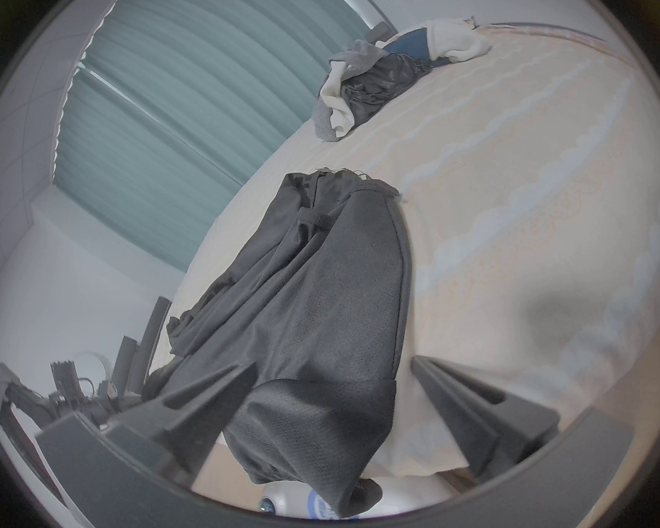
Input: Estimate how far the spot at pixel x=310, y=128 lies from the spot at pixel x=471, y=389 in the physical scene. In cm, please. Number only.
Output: 87.1
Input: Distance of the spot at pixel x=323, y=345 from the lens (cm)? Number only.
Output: 10.4
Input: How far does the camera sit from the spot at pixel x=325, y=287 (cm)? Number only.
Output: 12.7
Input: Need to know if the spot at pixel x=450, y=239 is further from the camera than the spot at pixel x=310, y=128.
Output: no
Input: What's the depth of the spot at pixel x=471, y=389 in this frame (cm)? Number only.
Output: 5.4
